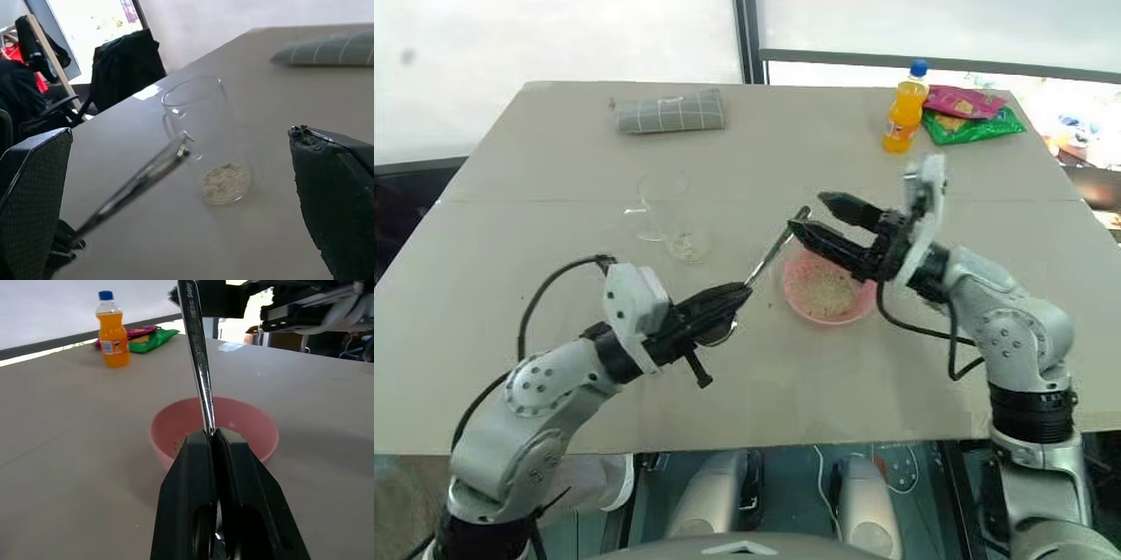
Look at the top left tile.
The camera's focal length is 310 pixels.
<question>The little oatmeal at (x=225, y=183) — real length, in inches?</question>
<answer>2.2 in.</answer>
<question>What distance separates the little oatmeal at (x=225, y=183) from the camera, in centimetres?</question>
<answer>34.7 cm.</answer>
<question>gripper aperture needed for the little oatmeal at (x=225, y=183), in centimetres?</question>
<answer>3.9 cm.</answer>
